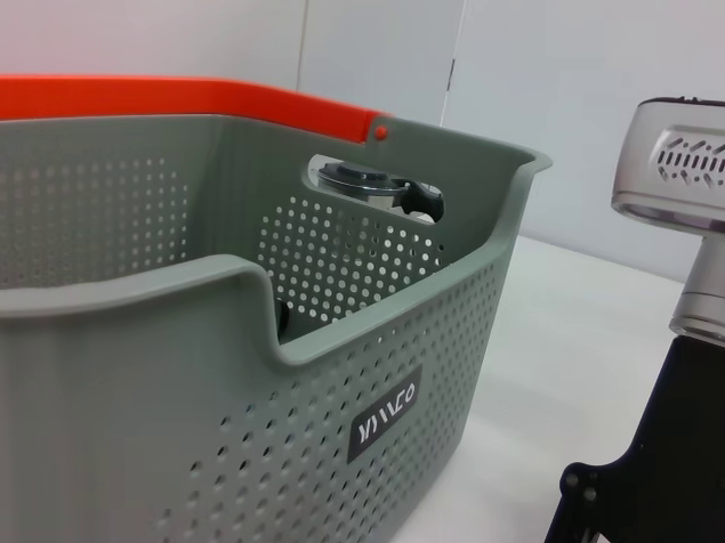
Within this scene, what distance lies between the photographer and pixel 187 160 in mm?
486

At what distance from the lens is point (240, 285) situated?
0.571 feet

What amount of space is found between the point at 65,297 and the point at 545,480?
0.363m

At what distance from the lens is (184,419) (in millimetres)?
181

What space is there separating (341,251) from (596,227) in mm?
522

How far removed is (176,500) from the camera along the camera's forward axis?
0.627 ft

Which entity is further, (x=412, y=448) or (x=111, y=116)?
(x=111, y=116)

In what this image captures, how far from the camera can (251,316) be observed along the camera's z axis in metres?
0.182

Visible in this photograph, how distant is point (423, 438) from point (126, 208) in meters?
0.249

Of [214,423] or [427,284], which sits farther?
[427,284]

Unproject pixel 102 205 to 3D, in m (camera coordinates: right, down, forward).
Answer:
(-0.164, -0.041, 0.440)

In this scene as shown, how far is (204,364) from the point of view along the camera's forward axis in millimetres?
179

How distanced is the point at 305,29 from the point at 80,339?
54.7 cm

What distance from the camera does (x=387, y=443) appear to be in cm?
29.8

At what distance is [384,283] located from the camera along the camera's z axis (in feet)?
1.594

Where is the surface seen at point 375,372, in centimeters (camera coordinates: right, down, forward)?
(0.5, 3.9, 26.6)

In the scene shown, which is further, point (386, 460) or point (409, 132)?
point (409, 132)

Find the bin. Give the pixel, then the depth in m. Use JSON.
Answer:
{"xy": [169, 362], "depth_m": 0.168}
